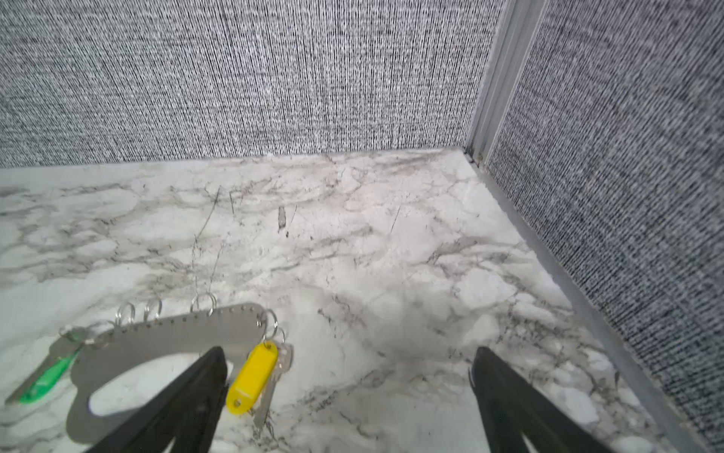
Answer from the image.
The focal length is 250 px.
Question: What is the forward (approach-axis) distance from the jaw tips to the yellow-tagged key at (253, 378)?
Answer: 6.0 cm.

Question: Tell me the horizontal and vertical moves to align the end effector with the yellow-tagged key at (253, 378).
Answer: Left: 7.3 cm, then down: 10.2 cm.

